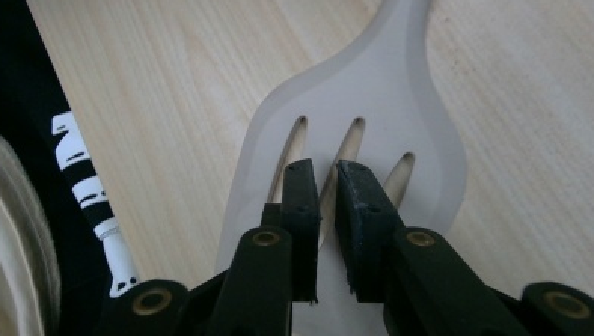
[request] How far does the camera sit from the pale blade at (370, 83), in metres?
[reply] ~0.116 m
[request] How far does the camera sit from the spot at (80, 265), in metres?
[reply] ~0.157 m
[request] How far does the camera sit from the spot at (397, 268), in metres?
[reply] ~0.066 m
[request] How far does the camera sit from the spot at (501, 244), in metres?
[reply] ~0.103 m
